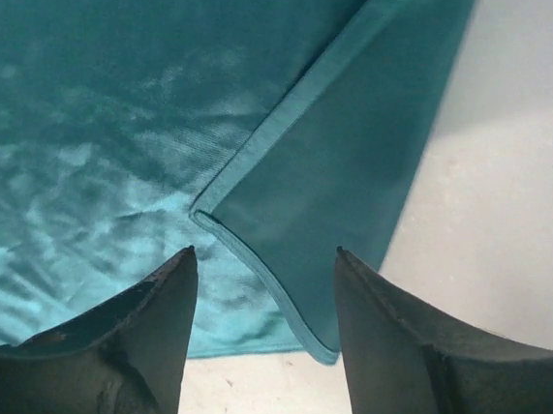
Q: Distance from camera to the spot at pixel (x=276, y=408) minus distance to the spot at pixel (x=213, y=80): what is it?
A: About 12.7cm.
Q: What is the Euclidean distance between the spot at pixel (x=213, y=80) and the spot at pixel (x=419, y=134)?
A: About 8.3cm.
Q: Quick one: the spot at pixel (x=419, y=134) or the spot at pixel (x=439, y=25), which is farther out from the camera?
A: The spot at pixel (x=419, y=134).
Q: Camera distance of the spot at pixel (x=461, y=151)?
A: About 15.5cm.
Q: Along the viewing direction, how far away is the spot at pixel (x=245, y=76)?
A: About 16.3cm.
Q: The spot at pixel (x=307, y=16) to the spot at pixel (x=276, y=408), how far?
A: About 25.8cm.
Q: Please tell me the depth of the spot at pixel (x=307, y=16) as seen from the camera.
A: About 14.5cm.
Q: Estimate, in the real 3D scene, the distance from the spot at pixel (x=245, y=76) to the spot at pixel (x=461, y=151).
A: About 8.6cm.
